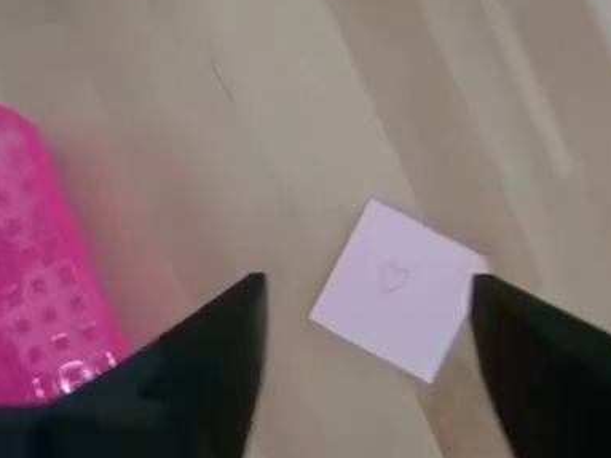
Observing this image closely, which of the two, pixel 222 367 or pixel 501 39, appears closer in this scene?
pixel 222 367

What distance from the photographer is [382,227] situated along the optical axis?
29.0cm

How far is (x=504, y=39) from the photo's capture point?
0.294 m

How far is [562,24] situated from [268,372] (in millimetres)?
265

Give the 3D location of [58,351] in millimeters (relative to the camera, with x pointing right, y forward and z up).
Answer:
(-138, 296, -68)

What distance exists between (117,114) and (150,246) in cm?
7.8

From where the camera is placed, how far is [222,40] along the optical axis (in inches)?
11.67

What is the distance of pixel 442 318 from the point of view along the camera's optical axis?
0.285m

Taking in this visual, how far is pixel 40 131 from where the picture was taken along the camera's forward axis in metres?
0.298

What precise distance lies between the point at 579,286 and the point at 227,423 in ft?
0.909

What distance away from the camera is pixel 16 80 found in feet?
0.978

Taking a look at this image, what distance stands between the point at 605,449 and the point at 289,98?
0.848 ft

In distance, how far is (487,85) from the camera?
29.4 centimetres

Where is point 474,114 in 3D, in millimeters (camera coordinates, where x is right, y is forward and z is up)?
(98, 294, 67)

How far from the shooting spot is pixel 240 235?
0.298 meters

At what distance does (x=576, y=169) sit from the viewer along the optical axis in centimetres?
29.4

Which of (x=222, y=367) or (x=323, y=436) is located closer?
(x=222, y=367)

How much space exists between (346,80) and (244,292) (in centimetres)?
22.5

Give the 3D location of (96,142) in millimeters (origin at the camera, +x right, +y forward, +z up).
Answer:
(-119, 298, 49)

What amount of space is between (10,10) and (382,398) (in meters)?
0.308
